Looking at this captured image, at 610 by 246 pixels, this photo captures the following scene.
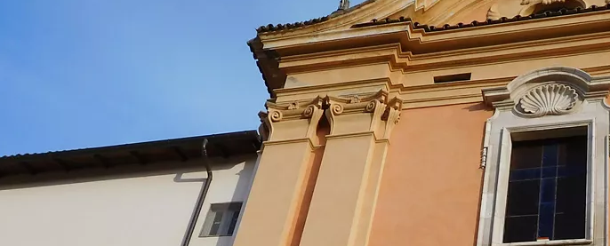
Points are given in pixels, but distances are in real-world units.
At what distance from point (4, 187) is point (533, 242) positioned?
30.0 ft

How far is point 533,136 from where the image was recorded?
13.3m

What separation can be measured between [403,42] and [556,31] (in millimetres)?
2329

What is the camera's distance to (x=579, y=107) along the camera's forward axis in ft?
43.5

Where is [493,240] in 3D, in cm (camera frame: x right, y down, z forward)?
(226, 142, 1193)

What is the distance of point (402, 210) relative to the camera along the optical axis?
42.6ft

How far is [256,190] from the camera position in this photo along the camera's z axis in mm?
13891

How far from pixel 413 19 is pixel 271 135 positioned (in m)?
3.07

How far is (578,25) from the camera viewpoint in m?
14.1

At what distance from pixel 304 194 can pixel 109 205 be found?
3.46 meters

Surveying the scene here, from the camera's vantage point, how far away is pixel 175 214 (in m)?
14.8

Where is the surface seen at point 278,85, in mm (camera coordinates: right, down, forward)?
(-411, -591, 15979)

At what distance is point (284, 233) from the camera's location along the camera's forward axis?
13.1 metres

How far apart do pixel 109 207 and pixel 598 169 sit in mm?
7380

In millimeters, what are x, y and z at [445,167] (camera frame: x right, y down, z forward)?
(1889, 598, 13360)

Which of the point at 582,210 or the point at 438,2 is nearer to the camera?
the point at 582,210

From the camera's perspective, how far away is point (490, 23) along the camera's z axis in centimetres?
1481

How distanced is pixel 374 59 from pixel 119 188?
4.42 meters

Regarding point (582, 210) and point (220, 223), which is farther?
point (220, 223)

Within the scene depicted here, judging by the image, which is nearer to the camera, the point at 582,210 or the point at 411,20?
the point at 582,210

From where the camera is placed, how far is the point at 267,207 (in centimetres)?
1355
